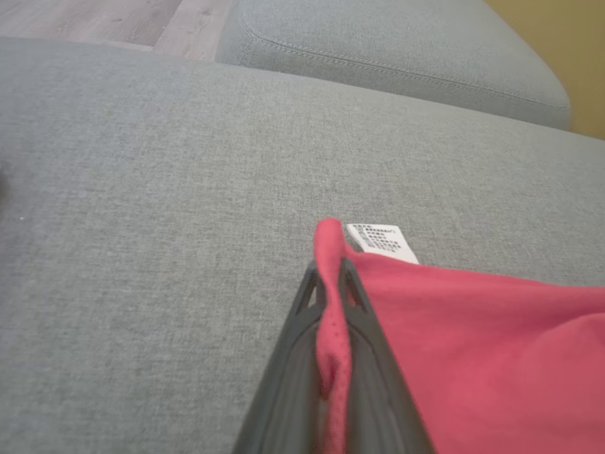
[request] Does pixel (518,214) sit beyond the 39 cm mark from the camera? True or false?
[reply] False
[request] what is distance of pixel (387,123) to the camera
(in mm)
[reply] 221
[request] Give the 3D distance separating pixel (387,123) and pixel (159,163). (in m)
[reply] 0.152
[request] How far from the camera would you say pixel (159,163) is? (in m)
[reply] 0.159
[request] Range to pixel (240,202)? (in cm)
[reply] 14.9
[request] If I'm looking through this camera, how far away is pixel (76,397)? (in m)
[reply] 0.094
